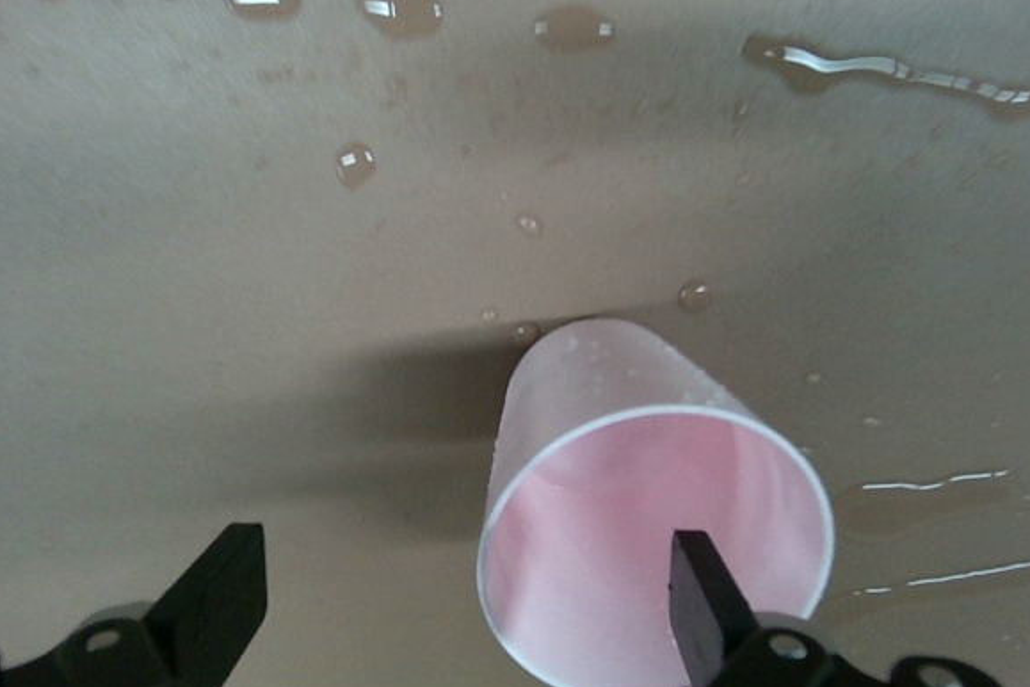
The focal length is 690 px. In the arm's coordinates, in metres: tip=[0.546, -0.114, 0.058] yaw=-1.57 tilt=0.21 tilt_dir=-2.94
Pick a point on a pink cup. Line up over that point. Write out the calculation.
Pink cup: pixel (623, 449)
Where the gripper would land: (472, 436)
Gap right in the image ≈ 0.049 m
Gap up in the image ≈ -0.003 m
Image right, in the arm's axes = (cos(yaw), sin(yaw)) = (cos(-1.57), sin(-1.57)) = (0.001, -1.000)
Image up, in the arm's axes = (-sin(yaw), cos(yaw)) = (1.000, 0.001)
Move = gap right × image right + gap up × image up = 0.049 × (0.001, -1.000) + (-0.003) × (1.000, 0.001) = (-0.003, -0.049) m
New position = tip + move = (0.546, -0.114) + (-0.003, -0.049) = (0.543, -0.163) m
Length of the move = √((-0.003)² + (-0.049)²) = 0.049 m
Lined up before moving (within 0.02 m)? 0.049 ≥ 0.02, so no
